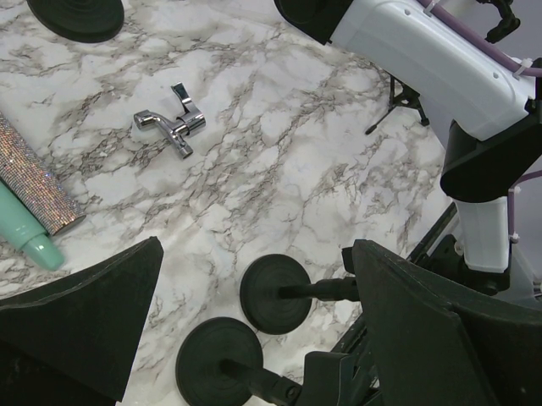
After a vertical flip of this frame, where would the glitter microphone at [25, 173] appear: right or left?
left
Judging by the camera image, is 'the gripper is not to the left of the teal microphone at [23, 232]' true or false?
true
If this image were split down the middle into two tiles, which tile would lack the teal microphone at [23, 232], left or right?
right
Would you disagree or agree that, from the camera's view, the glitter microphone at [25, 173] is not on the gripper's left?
disagree
